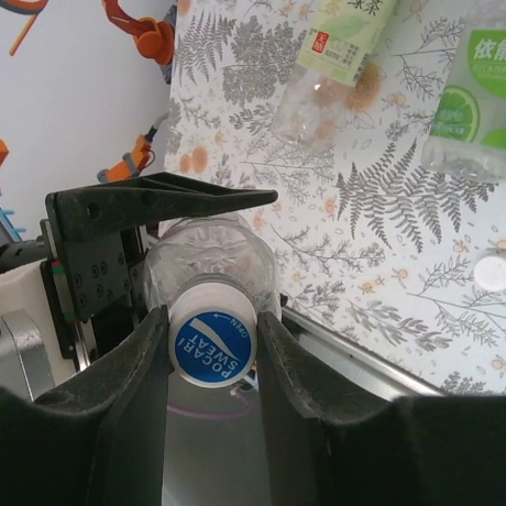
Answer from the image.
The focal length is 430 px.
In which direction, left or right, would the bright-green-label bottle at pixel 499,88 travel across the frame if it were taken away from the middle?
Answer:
Right
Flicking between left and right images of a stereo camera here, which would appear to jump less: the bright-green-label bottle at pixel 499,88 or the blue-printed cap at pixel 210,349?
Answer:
The bright-green-label bottle
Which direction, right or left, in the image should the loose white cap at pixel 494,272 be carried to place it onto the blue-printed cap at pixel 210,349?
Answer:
Left
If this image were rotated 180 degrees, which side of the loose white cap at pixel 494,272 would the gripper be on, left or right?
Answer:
Right
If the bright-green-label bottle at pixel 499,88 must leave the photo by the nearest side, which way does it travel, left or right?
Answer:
Right
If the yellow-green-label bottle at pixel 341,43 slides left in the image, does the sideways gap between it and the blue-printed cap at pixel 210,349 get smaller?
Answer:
Yes
